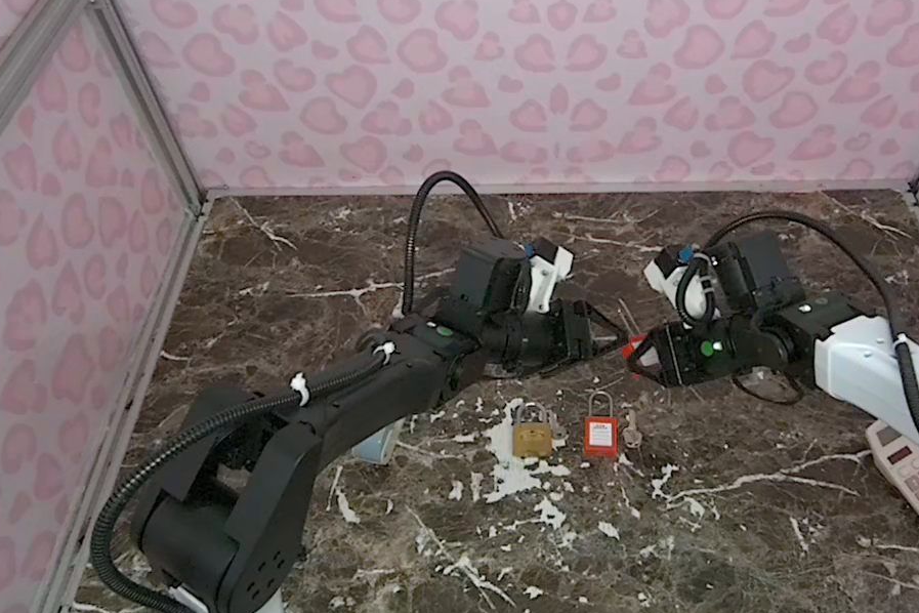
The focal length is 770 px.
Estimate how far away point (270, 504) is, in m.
0.47
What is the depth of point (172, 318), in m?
1.09
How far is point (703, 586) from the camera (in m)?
0.84
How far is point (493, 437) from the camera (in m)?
0.96
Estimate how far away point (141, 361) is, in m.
1.09
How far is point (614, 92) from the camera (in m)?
1.13
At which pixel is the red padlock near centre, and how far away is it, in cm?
(602, 433), 94.1 cm
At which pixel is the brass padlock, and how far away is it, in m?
(531, 435), 0.946 m
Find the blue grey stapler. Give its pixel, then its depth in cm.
(370, 451), 92.1 cm
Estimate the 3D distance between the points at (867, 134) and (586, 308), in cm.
66.2
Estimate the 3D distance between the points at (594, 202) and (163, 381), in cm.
67.3
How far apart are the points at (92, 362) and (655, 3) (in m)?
0.89
